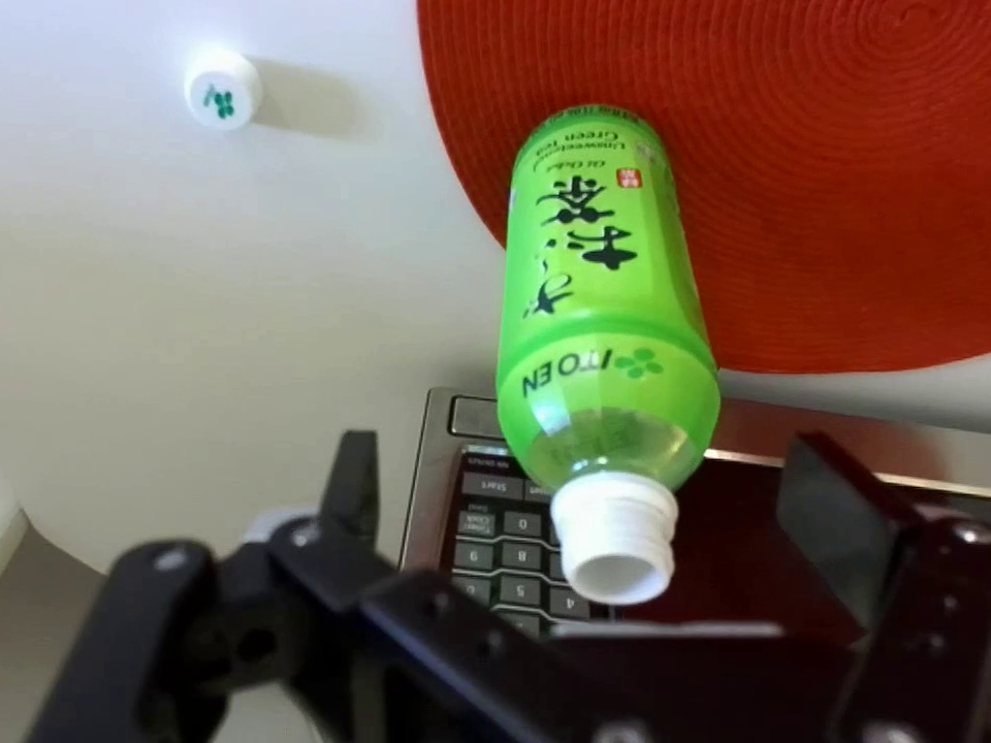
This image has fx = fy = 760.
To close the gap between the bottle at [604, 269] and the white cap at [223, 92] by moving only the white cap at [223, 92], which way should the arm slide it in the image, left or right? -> Right.
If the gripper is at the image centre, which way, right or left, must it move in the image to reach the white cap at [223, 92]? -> Left.
